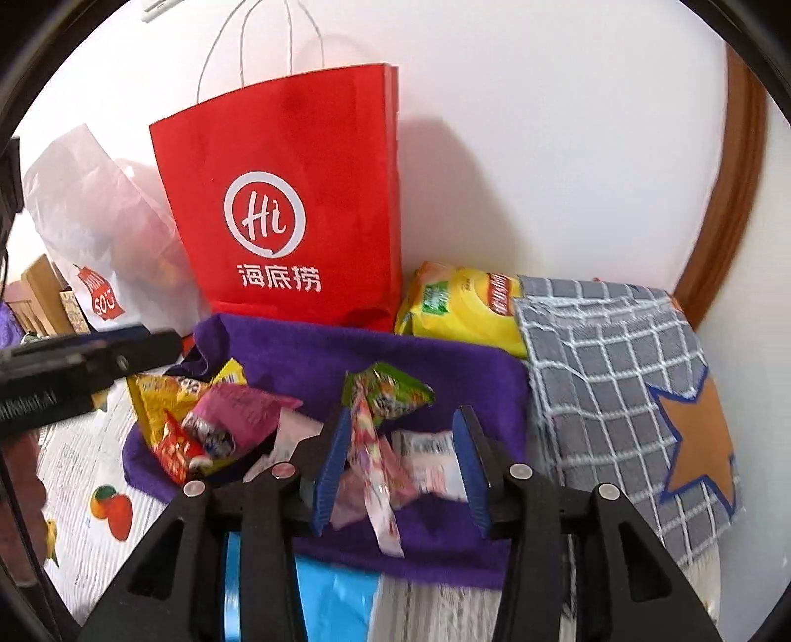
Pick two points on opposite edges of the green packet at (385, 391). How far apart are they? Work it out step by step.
Real span ≈ 4.8 cm
Opposite edges: (374, 363), (396, 418)
Span in the image = √((396 - 374)² + (418 - 363)²) = 59 px
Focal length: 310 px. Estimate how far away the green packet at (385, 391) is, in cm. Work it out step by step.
Distance from the camera = focal length · real span / span in the image = 310 · 4.8 / 59 = 25.2 cm
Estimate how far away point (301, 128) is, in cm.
17.0
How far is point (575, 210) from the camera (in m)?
0.312
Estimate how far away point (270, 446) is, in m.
0.221
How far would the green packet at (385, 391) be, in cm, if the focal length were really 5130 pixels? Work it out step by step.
Distance from the camera = focal length · real span / span in the image = 5130 · 4.8 / 59 = 417.4 cm
